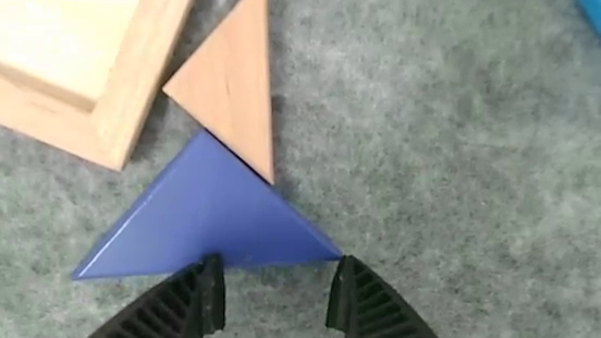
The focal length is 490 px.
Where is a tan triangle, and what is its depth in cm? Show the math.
Location: (231, 84)
Endpoints: (165, 83), (269, 79)
Span in pixels = sqrt((269 - 165)**2 + (83 - 79)**2) = 104 px
Physical span ~ 2.3 cm
Distance from the camera = focal length * physical span / span in pixels = 490 * 2.3 / 104 = 10.8 cm
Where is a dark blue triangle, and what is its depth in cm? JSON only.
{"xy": [213, 221], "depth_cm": 11.5}
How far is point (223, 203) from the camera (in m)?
0.115
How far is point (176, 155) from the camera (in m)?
0.122
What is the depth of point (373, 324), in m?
0.100
